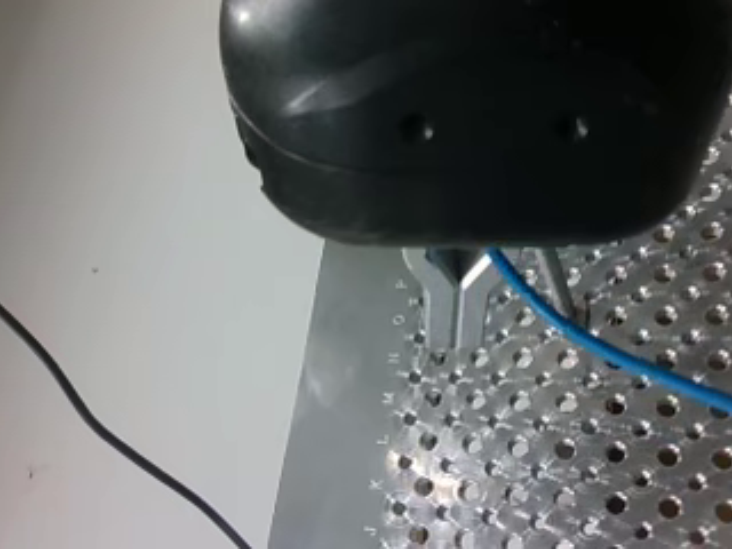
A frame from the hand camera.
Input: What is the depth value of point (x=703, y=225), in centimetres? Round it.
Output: approx. 31 cm
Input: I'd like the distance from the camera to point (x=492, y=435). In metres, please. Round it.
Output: approx. 0.30 m
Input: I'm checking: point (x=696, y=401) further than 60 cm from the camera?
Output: no
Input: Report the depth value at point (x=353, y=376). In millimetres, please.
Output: approx. 342 mm
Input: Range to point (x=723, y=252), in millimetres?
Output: approx. 299 mm
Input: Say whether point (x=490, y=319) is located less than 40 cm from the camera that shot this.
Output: yes
